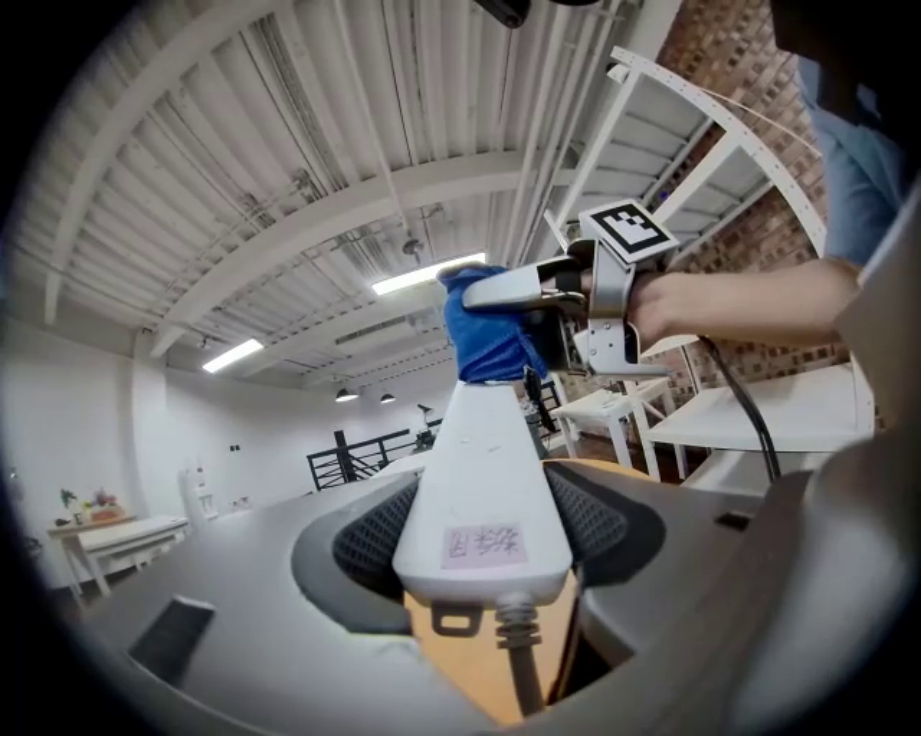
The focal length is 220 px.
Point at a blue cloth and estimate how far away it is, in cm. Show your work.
Location: (494, 348)
Opposite edges: (450, 336), (521, 318)
Span in pixels = √((521 − 450)² + (336 − 318)²) = 73 px
Physical span ≈ 6.6 cm
Distance from the camera = focal length × physical span / span in pixels = 220 × 6.6 / 73 = 19.9 cm
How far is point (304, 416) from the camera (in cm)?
386.2
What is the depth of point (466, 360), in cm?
18.9
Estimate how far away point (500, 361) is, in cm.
18.9
